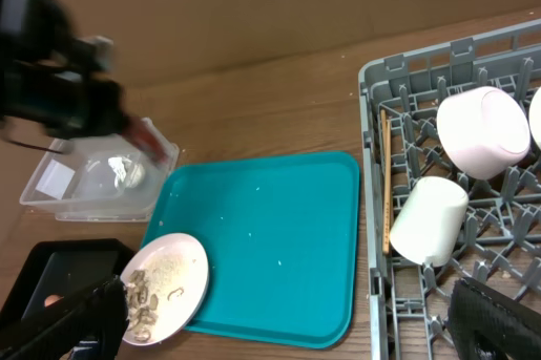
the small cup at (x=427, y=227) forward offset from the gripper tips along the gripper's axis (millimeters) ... 246
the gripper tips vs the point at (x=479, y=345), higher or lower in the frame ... higher
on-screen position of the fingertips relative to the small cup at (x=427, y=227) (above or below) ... below
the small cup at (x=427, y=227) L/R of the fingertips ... right
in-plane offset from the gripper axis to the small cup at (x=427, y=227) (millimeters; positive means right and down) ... (154, 143)
